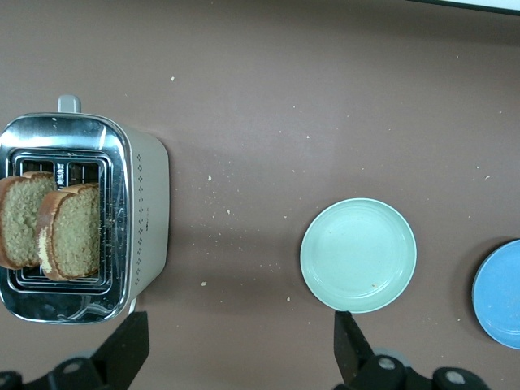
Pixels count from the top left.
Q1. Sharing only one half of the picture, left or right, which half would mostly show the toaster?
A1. left

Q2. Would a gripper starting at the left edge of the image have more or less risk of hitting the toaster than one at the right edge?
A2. more

